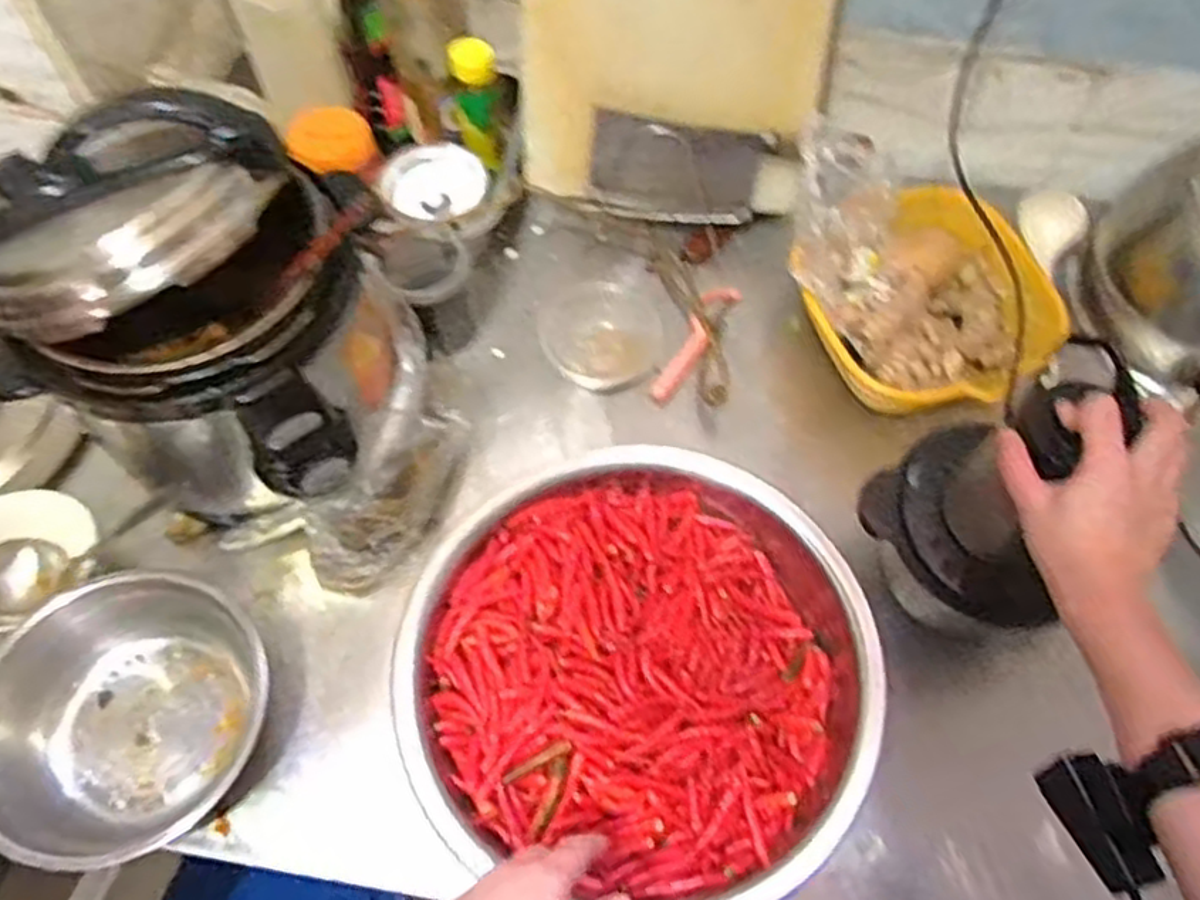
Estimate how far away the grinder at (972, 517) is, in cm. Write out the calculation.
Edges: (887, 588), (1144, 414)
Physical span ≈ 21.6 cm
Span in the image = √((1144 - 887)² + (588 - 414)²) = 310 px
Focal length ≈ 880 px
Distance = focal length · physical span / span in the image = 880 · 21.6 / 310 = 61.3 cm
